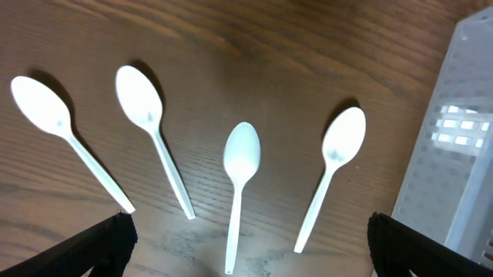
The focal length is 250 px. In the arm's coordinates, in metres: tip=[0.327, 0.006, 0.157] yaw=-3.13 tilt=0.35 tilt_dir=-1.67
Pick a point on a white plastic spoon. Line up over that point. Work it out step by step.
White plastic spoon: at (242, 150)
Going straight down, the gripper lands at: (240, 155)
Offset right in the picture ≈ 0.001 m
Offset up in the picture ≈ 0.005 m
Picture right, in the arm's axes = (cos(yaw), sin(yaw)) = (cos(-3.13), sin(-3.13)) = (-1.000, -0.012)
Picture up, in the arm's axes = (-sin(yaw), cos(yaw)) = (0.012, -1.000)
Move = offset right * picture right + offset up * picture up = 0.001 * (-1.000, -0.012) + 0.005 * (0.012, -1.000) = (-0.001, -0.005) m
Goal = tip + move = (0.327, 0.006) + (-0.001, -0.005) = (0.326, 0.001) m
Distance to move = sqrt((-0.001)^2 + (-0.005)^2) = 0.005 m
Lined up before moving (within 0.02 m)? 0.005 < 0.02, so yes
